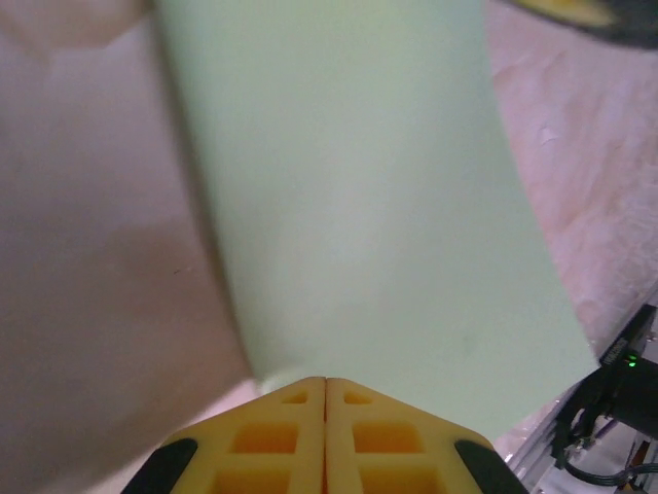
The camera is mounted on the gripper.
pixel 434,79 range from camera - 11.0 cm
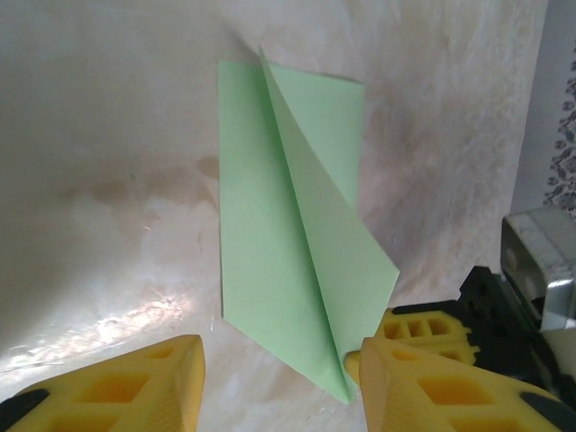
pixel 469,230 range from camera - 42.6 cm
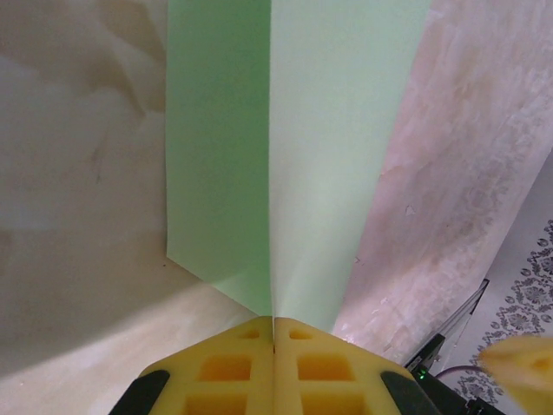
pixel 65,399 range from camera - 8.6 cm
